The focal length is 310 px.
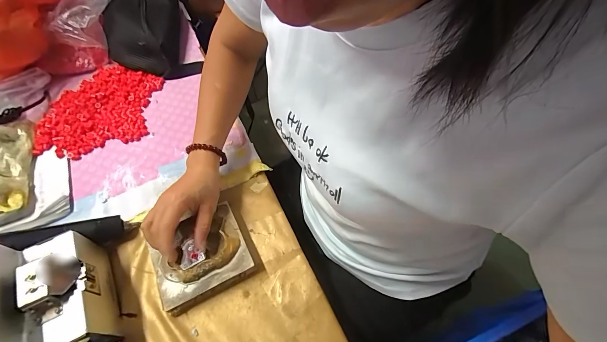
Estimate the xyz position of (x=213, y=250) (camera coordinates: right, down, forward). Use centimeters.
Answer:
(-11.9, 10.5, 40.8)

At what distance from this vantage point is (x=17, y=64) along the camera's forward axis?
0.559 metres

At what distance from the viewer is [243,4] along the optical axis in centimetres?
35.0

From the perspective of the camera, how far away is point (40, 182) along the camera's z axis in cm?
48.8

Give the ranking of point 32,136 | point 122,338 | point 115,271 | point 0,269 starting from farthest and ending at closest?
point 32,136 > point 115,271 > point 122,338 > point 0,269

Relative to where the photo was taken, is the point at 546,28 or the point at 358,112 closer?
the point at 546,28

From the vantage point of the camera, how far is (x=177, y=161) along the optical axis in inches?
19.99

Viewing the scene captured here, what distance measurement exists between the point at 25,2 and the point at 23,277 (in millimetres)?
531

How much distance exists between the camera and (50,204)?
46.5cm

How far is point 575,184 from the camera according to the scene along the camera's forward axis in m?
0.138

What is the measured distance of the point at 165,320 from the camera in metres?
0.382

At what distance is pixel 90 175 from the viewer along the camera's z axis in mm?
501

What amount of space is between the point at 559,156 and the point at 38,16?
800 millimetres

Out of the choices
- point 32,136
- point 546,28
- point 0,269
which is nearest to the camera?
point 546,28

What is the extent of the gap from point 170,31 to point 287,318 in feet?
1.950

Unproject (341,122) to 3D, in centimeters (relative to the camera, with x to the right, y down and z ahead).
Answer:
(2.8, -3.6, 23.0)

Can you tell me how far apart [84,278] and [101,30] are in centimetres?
51.6

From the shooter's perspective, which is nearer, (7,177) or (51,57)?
(7,177)

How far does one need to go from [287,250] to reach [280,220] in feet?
0.154

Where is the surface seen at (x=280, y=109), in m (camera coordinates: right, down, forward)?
(-0.021, -0.056, 0.281)

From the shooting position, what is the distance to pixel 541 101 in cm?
13.5

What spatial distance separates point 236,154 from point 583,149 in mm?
446

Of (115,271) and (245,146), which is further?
(245,146)
